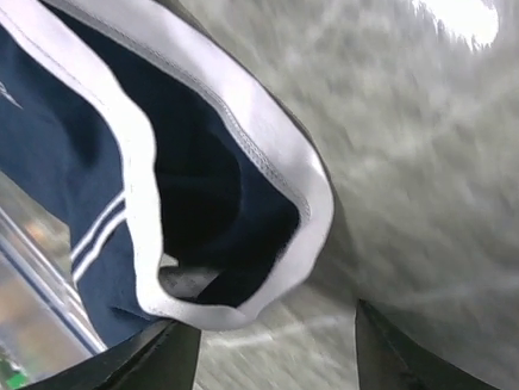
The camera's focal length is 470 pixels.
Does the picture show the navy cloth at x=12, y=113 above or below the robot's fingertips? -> above
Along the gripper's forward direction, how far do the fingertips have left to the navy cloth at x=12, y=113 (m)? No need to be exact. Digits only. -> 0.05
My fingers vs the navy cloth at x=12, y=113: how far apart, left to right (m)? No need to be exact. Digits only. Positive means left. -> +0.09
